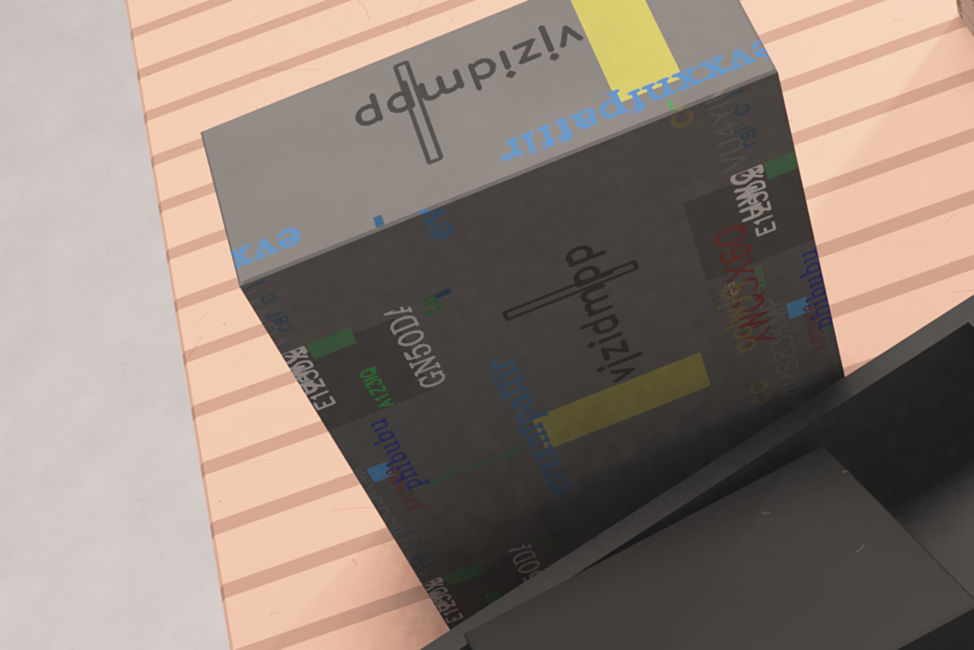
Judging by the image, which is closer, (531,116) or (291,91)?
(531,116)

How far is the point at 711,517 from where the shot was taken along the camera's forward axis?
25.41 inches

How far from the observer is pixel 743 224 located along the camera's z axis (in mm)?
603

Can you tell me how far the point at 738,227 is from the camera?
60.4 cm

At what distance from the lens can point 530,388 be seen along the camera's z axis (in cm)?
63.6

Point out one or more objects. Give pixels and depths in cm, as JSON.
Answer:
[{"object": "box", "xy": [533, 272], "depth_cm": 59.4}]

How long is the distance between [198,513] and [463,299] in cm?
131.8

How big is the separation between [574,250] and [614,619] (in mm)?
120

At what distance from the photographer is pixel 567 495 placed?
688 mm

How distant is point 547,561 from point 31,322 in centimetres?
144.8

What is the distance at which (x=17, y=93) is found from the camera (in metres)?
2.289

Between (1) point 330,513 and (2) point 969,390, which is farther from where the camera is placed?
(1) point 330,513

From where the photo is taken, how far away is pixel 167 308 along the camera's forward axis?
203.3 centimetres

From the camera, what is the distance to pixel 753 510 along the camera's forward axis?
0.642 meters

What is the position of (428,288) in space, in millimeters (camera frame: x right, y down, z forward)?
(-17, -11, 587)

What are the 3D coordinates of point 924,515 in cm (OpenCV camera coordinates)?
(15.7, 6.8, 70.9)

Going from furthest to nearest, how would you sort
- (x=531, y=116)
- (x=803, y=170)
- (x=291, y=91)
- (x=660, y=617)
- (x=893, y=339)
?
(x=291, y=91), (x=803, y=170), (x=893, y=339), (x=660, y=617), (x=531, y=116)

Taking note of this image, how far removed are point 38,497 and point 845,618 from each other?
1.455 m
